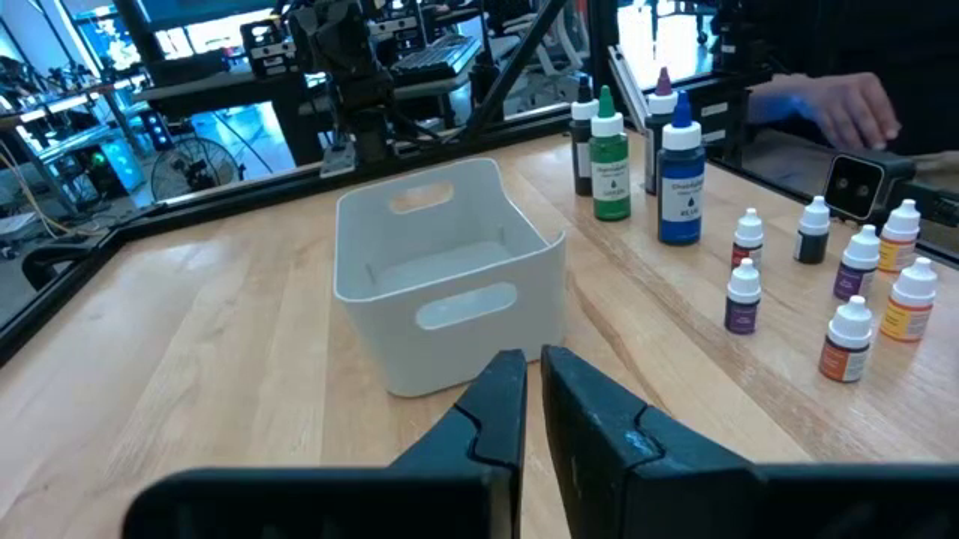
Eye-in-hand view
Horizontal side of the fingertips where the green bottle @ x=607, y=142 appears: right
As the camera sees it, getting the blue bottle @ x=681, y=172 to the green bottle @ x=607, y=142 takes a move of 1.7 in left, 1.5 in up and 2.1 in forward.
